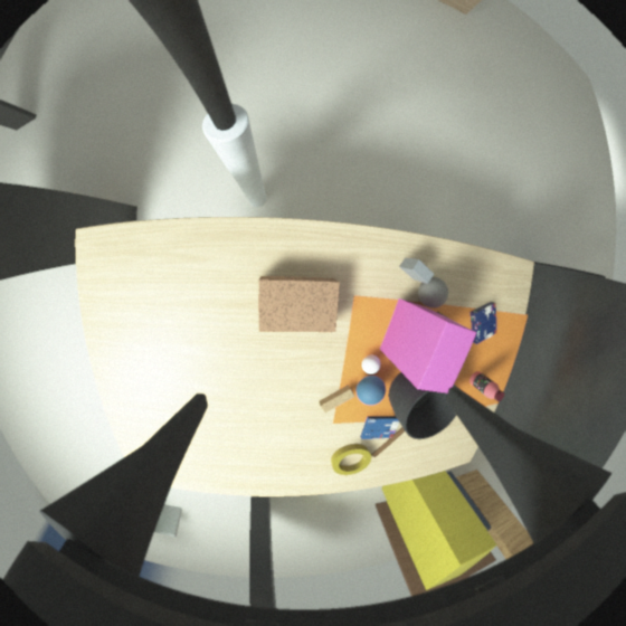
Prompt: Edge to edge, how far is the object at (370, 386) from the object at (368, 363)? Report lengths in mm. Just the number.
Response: 8

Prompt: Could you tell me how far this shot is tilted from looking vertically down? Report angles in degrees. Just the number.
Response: 17

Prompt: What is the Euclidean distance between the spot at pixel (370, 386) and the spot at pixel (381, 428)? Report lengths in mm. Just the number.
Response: 181

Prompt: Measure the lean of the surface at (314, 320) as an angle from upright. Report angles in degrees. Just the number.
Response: 90

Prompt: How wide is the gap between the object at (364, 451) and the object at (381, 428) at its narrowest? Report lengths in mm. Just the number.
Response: 29

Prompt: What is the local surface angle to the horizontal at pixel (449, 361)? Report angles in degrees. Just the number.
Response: 0

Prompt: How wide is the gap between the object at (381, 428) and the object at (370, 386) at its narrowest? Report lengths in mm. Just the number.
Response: 70

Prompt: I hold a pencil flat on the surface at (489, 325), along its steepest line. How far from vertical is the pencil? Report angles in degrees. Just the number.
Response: 90

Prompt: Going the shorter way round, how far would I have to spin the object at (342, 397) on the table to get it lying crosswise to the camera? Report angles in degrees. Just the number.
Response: 30

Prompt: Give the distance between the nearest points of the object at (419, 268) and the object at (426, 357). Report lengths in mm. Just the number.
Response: 49

